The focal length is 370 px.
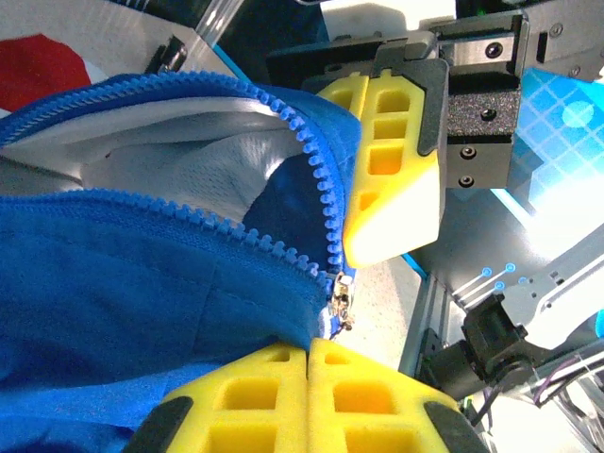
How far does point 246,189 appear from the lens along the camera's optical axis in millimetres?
110

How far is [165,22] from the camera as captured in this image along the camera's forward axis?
696 mm

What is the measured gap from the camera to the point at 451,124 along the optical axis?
0.152 metres

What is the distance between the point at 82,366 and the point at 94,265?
26 mm

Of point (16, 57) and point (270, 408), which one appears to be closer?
point (270, 408)

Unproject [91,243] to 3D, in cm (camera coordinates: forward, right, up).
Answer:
(8.1, -4.7, -0.4)

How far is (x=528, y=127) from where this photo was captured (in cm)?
64.5

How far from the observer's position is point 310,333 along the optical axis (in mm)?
86

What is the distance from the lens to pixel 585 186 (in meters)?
0.636

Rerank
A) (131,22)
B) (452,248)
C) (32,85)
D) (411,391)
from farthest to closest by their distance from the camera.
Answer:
(452,248) > (131,22) > (32,85) > (411,391)

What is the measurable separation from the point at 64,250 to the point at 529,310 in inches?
17.17

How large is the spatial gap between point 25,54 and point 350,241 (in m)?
0.377

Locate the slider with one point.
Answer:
(340, 304)

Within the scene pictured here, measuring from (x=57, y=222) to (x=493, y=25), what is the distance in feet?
0.511

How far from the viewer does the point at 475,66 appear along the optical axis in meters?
0.143

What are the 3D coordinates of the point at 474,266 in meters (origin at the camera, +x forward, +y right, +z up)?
(0.754, 0.355, -0.084)

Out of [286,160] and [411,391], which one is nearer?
[411,391]

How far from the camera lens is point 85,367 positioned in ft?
0.285
